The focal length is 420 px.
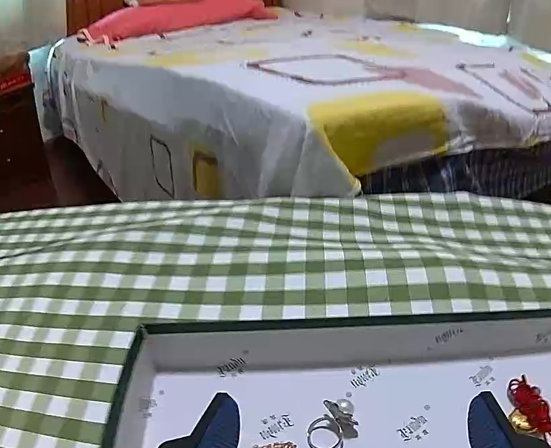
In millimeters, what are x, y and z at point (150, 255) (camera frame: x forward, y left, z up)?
(336, 105, -23)

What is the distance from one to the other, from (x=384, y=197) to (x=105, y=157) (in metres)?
0.972

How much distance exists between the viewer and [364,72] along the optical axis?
63.9 cm

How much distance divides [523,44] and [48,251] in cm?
173.0

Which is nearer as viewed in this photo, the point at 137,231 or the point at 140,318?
the point at 140,318

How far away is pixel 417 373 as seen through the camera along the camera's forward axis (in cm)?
21.9

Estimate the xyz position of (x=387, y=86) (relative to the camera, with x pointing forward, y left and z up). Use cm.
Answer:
(56.0, -15.0, 20.1)

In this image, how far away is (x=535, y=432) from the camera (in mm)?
168

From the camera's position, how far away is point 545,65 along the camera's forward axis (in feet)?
3.864

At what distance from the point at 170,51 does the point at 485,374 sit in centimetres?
109.6

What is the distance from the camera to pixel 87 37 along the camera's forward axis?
1.728 metres

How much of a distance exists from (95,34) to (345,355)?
2.018m

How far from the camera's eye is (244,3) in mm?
1974

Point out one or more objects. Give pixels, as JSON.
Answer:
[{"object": "ring", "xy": [330, 426]}]

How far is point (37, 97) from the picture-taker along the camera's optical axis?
74.45 inches

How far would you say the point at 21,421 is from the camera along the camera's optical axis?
202 millimetres

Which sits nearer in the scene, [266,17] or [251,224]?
[251,224]
